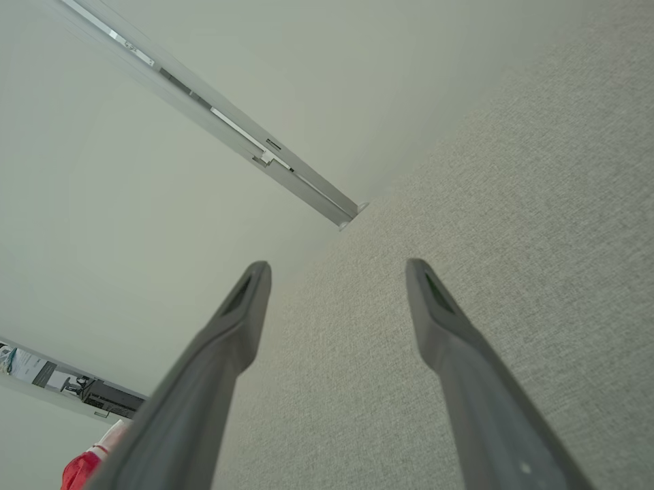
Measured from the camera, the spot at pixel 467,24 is 60 centimetres away.
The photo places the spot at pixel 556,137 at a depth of 24 centimetres.
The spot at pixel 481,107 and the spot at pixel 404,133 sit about 35 centimetres from each other.
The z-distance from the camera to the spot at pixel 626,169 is 19 centimetres.
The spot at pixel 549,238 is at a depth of 20 centimetres.
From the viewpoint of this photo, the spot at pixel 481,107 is 37 centimetres away.
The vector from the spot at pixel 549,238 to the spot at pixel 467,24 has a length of 57 centimetres.
